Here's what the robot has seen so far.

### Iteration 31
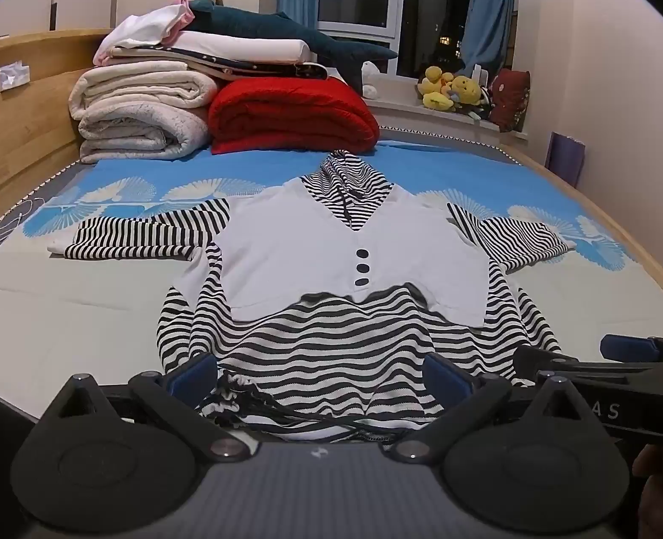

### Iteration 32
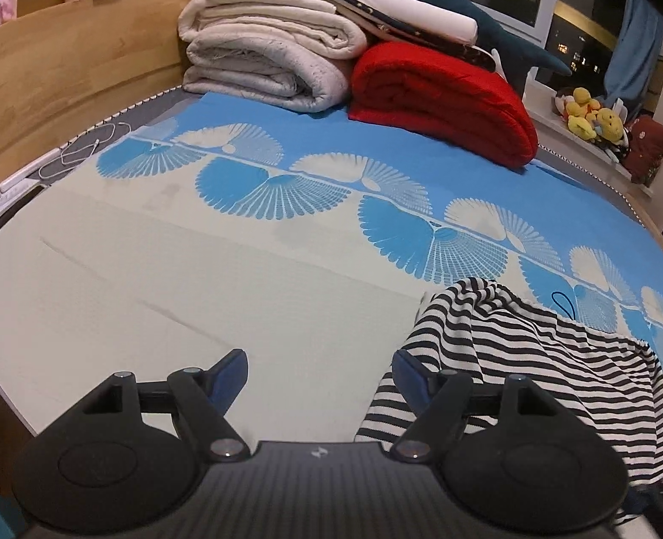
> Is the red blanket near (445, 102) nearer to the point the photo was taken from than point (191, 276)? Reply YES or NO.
NO.
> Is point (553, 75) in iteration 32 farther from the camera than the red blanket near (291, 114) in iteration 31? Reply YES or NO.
YES.
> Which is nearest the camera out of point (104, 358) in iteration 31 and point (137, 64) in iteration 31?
Point (104, 358) in iteration 31.
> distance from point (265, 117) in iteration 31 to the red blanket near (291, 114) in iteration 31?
Around 8.7 cm.
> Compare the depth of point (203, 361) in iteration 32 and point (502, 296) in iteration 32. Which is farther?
Point (502, 296) in iteration 32.
